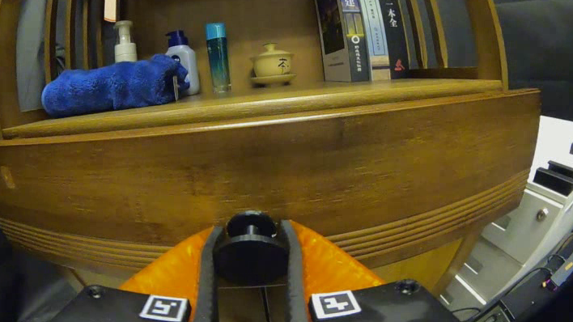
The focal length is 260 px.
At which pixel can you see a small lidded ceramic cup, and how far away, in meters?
[271,62], 0.441 meters

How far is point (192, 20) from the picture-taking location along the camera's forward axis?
473 millimetres

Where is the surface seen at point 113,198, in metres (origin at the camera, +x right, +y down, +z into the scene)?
(-0.119, 0.035, 0.157)

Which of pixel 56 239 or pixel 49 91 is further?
pixel 49 91

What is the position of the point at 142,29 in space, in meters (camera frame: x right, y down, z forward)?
(-0.323, -0.336, 0.465)

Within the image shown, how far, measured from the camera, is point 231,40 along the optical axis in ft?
1.65

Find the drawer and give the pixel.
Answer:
(253, 175)

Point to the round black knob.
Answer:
(252, 249)

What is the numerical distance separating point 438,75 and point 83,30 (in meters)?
0.58

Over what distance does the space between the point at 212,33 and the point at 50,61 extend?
0.29 meters

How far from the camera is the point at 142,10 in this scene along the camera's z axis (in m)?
0.45

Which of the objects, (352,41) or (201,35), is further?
(201,35)

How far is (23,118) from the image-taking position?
194 mm

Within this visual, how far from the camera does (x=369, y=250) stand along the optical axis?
0.611 ft

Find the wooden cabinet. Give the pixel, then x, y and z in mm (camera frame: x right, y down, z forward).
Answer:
[245, 23], at (-81, -334, 490)

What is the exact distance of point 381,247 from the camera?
188 millimetres

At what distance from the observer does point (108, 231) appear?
165 mm

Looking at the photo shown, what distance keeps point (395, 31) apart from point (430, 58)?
3.00 inches

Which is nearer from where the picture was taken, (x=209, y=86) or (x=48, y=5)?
(x=48, y=5)

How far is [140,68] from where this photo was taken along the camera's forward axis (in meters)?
0.24

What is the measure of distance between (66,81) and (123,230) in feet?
0.71
